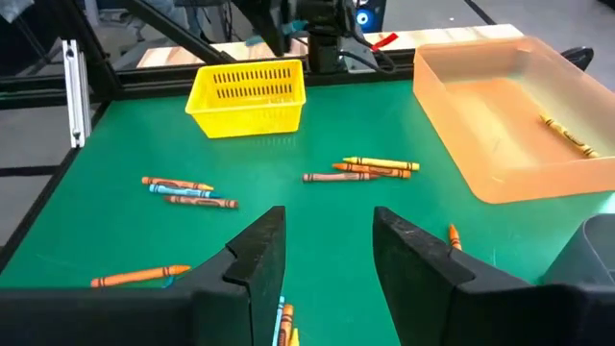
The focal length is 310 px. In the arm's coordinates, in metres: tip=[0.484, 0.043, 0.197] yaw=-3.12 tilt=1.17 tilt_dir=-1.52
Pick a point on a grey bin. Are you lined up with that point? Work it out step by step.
Grey bin: at (583, 264)
Where the gripper would land if it went straight down: below the picture
Offset right in the picture ≈ 0.185 m
Offset up in the picture ≈ 0.051 m
Picture right, in the arm's axes = (cos(yaw), sin(yaw)) = (cos(-3.12), sin(-3.12)) = (-1.000, -0.022)
Picture up, in the arm's axes = (-sin(yaw), cos(yaw)) = (0.022, -1.000)
Move = offset right × picture right + offset up × picture up = 0.185 × (-1.000, -0.022) + 0.051 × (0.022, -1.000) = (-0.184, -0.055) m
Target = tip + move = (0.484, 0.043) + (-0.184, -0.055) = (0.300, -0.012) m
Length of the move = √((-0.184)² + (-0.055)²) = 0.192 m
Lined up (within 0.02 m)? 0.192 ≥ 0.02, so no
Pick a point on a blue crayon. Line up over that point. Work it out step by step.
Blue crayon: at (159, 188)
Where the gripper would land if it went straight down: below the picture
Offset right in the picture ≈ -0.200 m
Offset up in the picture ≈ 0.189 m
Picture right, in the arm's axes = (cos(yaw), sin(yaw)) = (cos(-3.12), sin(-3.12)) = (-1.000, -0.022)
Picture up, in the arm's axes = (-sin(yaw), cos(yaw)) = (0.022, -1.000)
Move = offset right × picture right + offset up × picture up = -0.200 × (-1.000, -0.022) + 0.189 × (0.022, -1.000) = (0.204, -0.185) m
Target = tip + move = (0.484, 0.043) + (0.204, -0.185) = (0.688, -0.142) m
Length of the move = √(0.204² + (-0.185)²) = 0.275 m
Lined up before moving (within 0.02 m)? 0.275 ≥ 0.02, so no
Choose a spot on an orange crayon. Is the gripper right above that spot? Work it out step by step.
Orange crayon: at (163, 272)
Where the gripper would land if it went straight down: below the picture
Offset right in the picture ≈ -0.163 m
Offset up in the picture ≈ 0.085 m
Picture right, in the arm's axes = (cos(yaw), sin(yaw)) = (cos(-3.12), sin(-3.12)) = (-1.000, -0.022)
Picture up, in the arm's axes = (-sin(yaw), cos(yaw)) = (0.022, -1.000)
Move = offset right × picture right + offset up × picture up = -0.163 × (-1.000, -0.022) + 0.085 × (0.022, -1.000) = (0.165, -0.081) m
Target = tip + move = (0.484, 0.043) + (0.165, -0.081) = (0.649, -0.038) m
Length of the move = √(0.165² + (-0.081)²) = 0.184 m
Lined up (within 0.02 m)? 0.184 ≥ 0.02, so no
